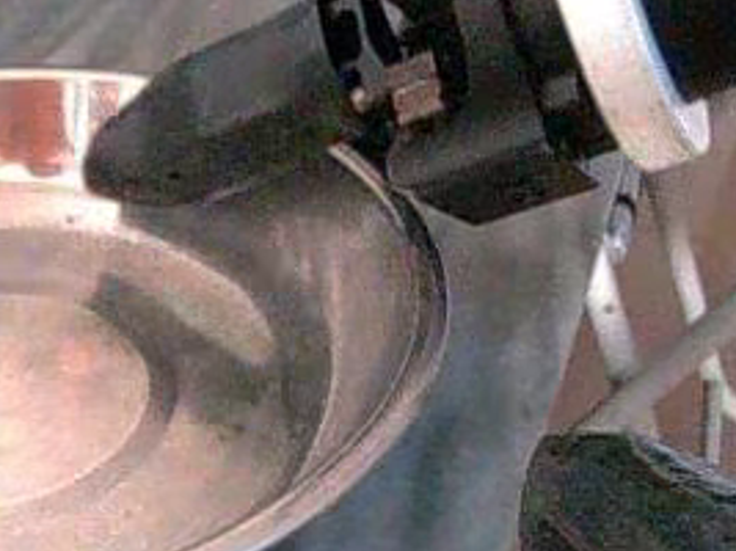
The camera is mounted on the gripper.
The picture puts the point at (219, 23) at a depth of 36.7 cm.
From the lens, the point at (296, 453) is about 19.7 cm away.
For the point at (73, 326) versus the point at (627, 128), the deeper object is the point at (73, 326).
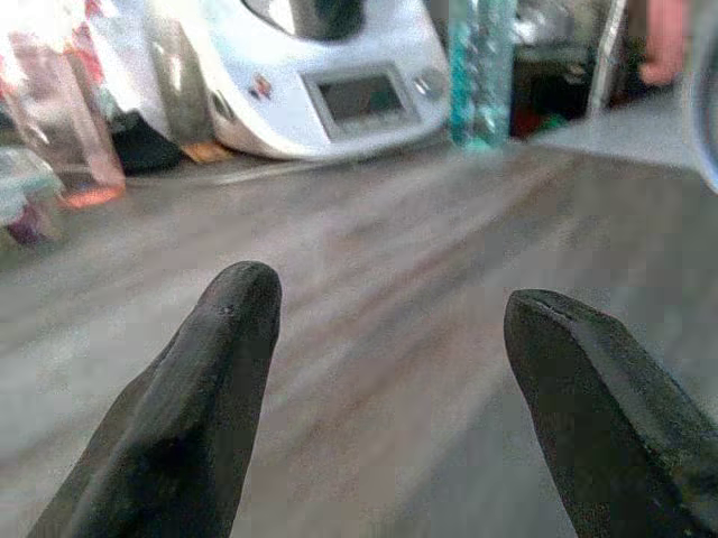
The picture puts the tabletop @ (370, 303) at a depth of 26.2 cm.
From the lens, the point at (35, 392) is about 21.0 cm away.
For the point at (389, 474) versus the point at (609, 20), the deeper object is the point at (609, 20).
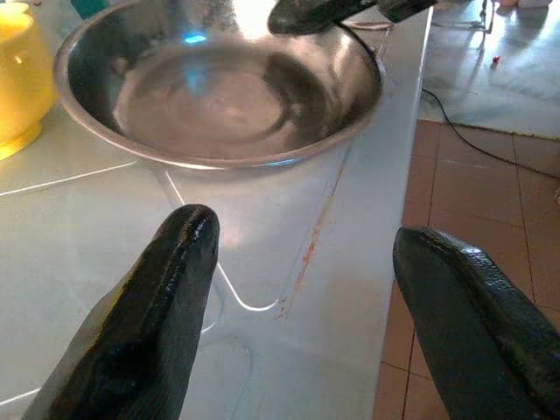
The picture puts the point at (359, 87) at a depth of 21.7 cm.
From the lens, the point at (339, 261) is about 14.3 cm away.
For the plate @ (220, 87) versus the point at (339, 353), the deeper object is the plate @ (220, 87).
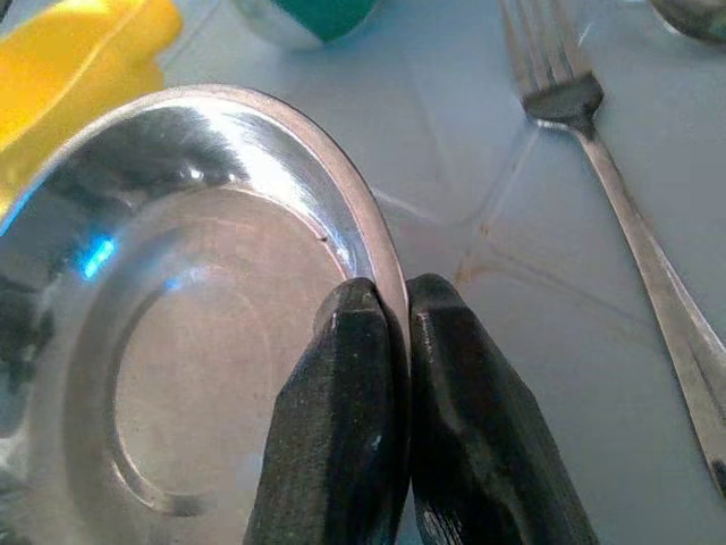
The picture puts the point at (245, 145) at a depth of 13.3 cm.
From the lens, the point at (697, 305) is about 10.9 cm away.
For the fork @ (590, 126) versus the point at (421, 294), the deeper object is the fork @ (590, 126).
